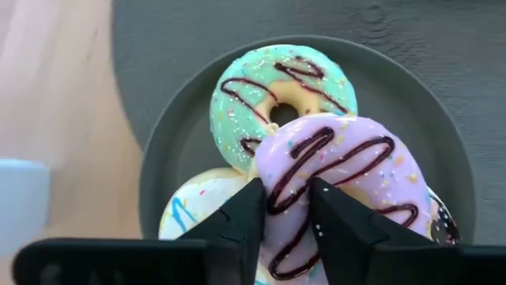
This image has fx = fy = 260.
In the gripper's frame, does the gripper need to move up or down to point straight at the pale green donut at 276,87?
The gripper should go up.

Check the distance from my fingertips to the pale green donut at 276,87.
Something like 2.3 in.

